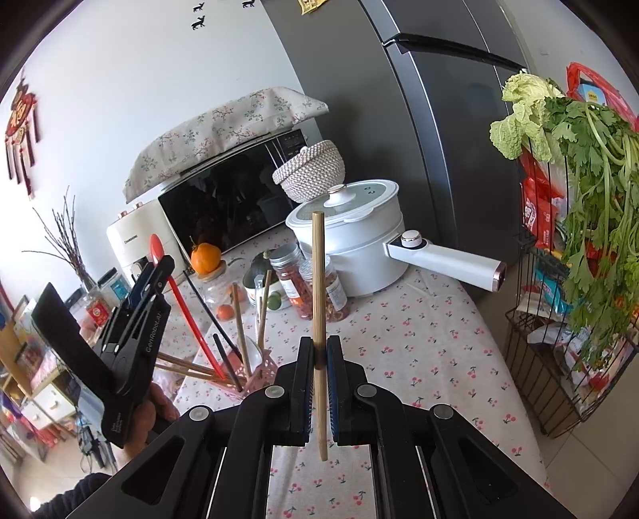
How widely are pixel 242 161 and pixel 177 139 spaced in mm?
195

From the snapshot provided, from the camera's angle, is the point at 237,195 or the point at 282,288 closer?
the point at 282,288

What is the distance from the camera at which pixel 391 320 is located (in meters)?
0.410

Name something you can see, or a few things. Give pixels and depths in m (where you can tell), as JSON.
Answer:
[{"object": "bamboo chopstick", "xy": [318, 279], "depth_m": 0.128}, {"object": "white electric pot", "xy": [352, 231], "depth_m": 0.396}, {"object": "cherry-print tablecloth", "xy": [419, 359], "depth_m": 0.326}, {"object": "pink basket", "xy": [268, 369], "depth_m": 0.307}, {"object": "red spoon", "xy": [193, 325]}]

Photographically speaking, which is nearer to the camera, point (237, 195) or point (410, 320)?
point (410, 320)

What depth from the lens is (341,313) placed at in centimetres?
45.7

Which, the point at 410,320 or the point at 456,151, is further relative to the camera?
the point at 456,151

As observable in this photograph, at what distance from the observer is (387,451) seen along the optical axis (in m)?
0.049

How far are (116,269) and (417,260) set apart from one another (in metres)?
0.917

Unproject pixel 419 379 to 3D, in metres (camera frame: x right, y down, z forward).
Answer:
(0.134, 0.134, 0.300)

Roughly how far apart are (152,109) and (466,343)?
1.217 meters

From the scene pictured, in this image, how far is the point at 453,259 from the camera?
315mm

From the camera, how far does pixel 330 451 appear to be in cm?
25.7

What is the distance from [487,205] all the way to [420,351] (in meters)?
0.505

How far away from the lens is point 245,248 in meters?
0.730

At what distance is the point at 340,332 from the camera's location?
435 mm

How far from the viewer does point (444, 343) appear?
0.328 meters

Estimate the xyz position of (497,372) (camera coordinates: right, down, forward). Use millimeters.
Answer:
(231, 120, 248)
